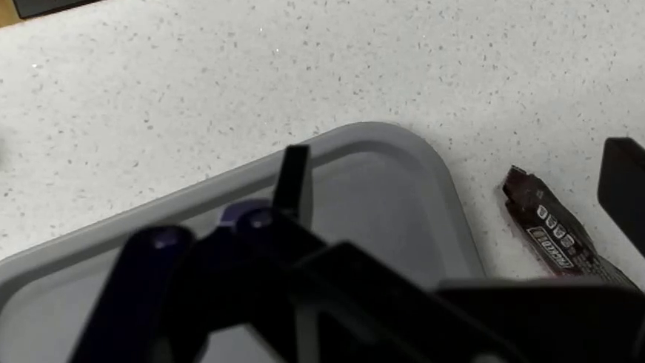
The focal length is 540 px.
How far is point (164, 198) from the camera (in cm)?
31.2
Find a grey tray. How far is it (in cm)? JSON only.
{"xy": [388, 207], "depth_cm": 34.8}
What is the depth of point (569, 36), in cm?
36.9
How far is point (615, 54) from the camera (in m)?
0.375
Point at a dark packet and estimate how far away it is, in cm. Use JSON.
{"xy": [555, 235], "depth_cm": 33.9}
